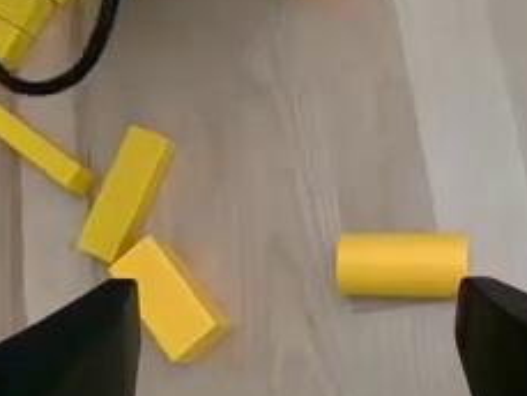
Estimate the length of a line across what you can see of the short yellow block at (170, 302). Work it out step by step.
True size ≈ 6.5 cm
Edges: (129, 249), (208, 351)
Size in the image = √((208 - 129)² + (351 - 249)²) = 129 px
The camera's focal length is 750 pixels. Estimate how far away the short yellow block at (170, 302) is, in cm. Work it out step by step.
Depth = focal length · true size / size in the image = 750 · 6.5 / 129 = 37.8 cm
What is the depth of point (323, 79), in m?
0.408
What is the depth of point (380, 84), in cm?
39.9
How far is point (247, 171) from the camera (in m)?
0.408
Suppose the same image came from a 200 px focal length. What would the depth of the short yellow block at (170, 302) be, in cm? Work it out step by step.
Depth = focal length · true size / size in the image = 200 · 6.5 / 129 = 10.1 cm
